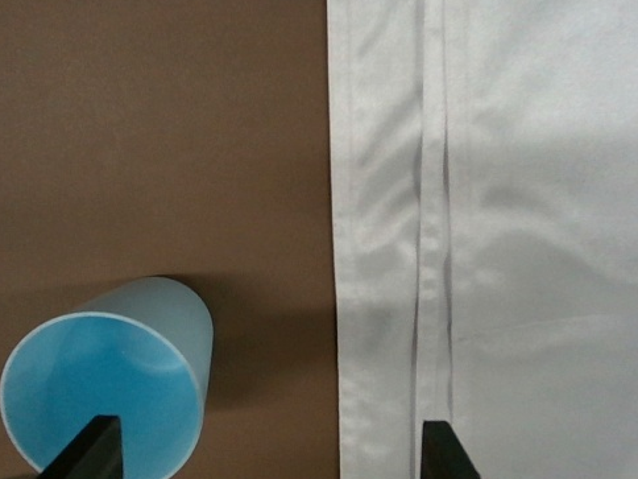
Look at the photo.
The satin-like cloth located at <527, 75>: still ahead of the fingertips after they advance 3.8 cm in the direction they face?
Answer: yep
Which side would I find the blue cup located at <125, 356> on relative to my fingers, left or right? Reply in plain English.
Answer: In this image, the blue cup located at <125, 356> sits on the gripper's left.
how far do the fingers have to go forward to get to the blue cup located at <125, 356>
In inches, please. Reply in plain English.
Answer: The blue cup located at <125, 356> lies ahead of the gripper tips, along the gripper axis, by 4.2 in.
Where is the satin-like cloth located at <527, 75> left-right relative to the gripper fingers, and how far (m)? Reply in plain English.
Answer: To line the gripper up with the satin-like cloth located at <527, 75>, it needs to move 0.116 m right.
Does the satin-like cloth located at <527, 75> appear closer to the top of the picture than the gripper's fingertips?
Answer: Yep.
